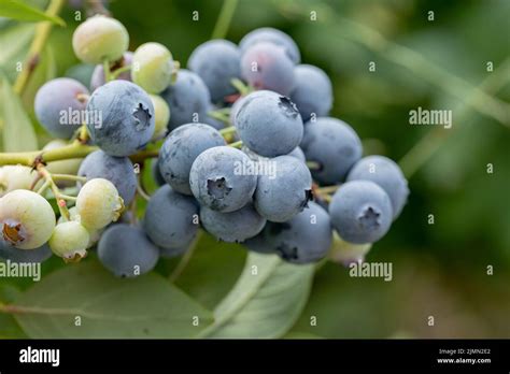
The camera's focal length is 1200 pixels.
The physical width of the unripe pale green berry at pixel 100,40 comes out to 0.5 in.
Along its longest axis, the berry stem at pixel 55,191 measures 0.5 in.
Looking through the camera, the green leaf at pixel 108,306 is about 11.4 in away.
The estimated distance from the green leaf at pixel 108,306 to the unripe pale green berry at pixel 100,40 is 2.5 in.
